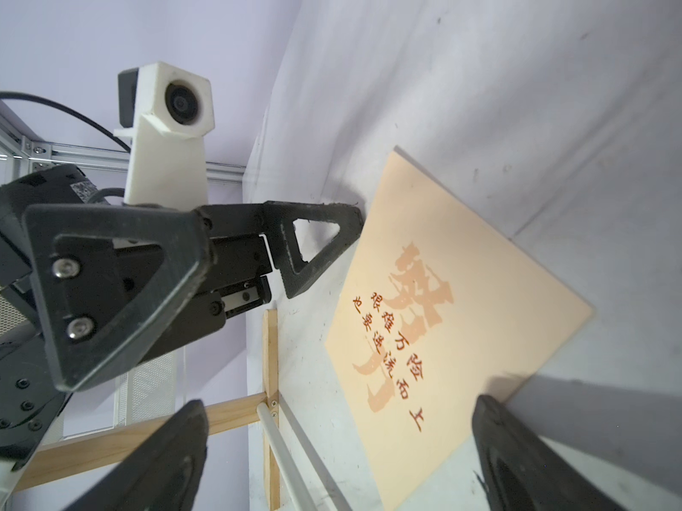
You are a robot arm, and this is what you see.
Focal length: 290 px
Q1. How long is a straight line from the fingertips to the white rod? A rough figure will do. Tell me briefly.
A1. It's 18 cm.

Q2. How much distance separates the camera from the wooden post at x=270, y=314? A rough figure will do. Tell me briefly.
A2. I'd say 35 cm.

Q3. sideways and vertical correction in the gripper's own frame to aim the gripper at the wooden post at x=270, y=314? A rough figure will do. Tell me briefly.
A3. Shift 8 cm left and 13 cm down.

